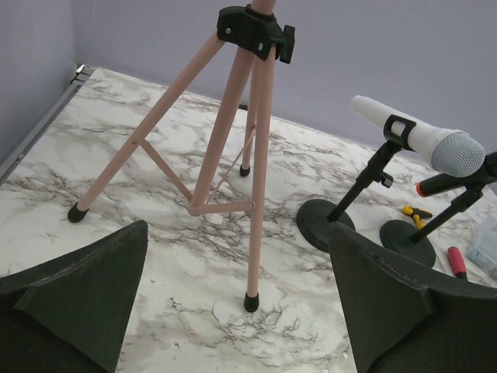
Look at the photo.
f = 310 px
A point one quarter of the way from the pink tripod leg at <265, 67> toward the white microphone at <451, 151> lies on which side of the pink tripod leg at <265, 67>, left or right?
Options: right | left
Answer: right
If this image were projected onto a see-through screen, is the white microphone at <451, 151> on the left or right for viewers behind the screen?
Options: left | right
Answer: left
